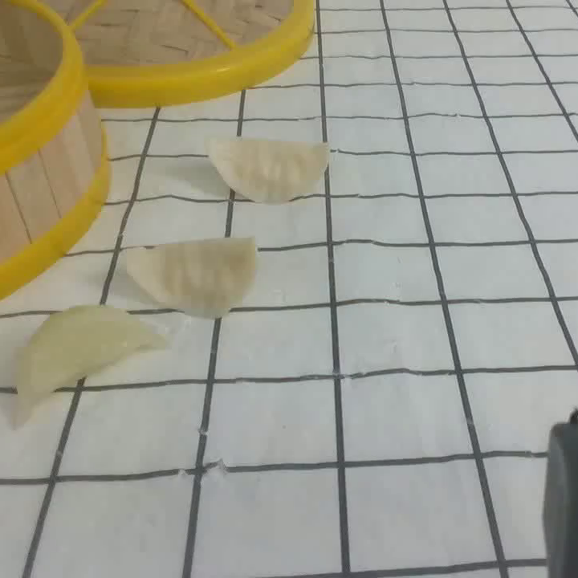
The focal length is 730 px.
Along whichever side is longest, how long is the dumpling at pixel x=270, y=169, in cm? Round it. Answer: around 5 cm
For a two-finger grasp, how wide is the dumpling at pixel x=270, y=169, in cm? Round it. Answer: About 3 cm.
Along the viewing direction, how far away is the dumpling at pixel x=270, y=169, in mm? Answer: That's 363 mm.
